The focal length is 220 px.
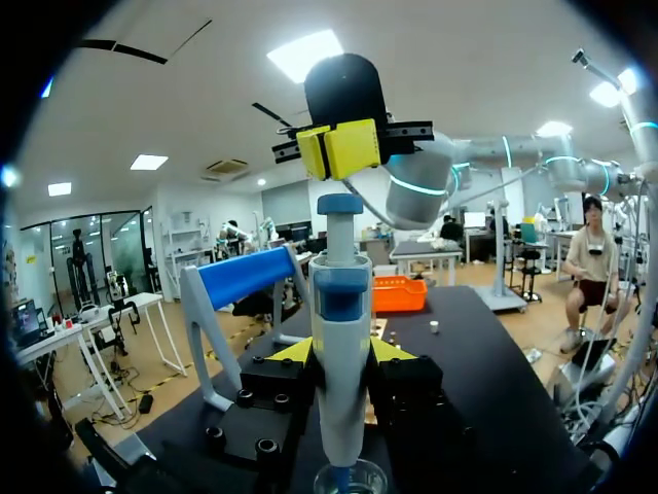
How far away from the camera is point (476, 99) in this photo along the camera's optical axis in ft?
6.240

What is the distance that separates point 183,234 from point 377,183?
4.846 m

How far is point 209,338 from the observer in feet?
0.810

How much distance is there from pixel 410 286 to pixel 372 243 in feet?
11.135

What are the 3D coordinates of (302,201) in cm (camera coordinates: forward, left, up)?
(604.0, 106.5, 161.7)

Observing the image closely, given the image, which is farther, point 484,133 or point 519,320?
point 484,133

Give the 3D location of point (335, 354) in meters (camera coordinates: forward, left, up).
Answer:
(0.089, 0.002, -0.042)

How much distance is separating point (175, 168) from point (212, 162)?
2.504ft

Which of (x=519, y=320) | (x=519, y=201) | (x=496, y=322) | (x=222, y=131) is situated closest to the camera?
(x=496, y=322)

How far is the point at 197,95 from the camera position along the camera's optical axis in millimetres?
1389

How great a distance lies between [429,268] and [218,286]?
4387 millimetres

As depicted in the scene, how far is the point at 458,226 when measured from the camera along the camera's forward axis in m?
4.269

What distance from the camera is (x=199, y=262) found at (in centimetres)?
424.3

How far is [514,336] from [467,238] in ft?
11.555

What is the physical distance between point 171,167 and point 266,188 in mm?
3420

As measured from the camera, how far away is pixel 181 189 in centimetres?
379.3

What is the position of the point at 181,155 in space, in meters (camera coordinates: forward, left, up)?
(2.580, 2.592, 1.666)

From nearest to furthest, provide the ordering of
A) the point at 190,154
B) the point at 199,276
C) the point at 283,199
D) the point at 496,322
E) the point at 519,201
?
the point at 199,276
the point at 496,322
the point at 190,154
the point at 519,201
the point at 283,199

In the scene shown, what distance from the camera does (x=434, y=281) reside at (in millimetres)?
2505

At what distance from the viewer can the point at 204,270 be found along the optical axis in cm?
27.8

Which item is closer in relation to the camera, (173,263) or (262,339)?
(262,339)

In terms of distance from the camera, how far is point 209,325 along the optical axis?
0.246 m
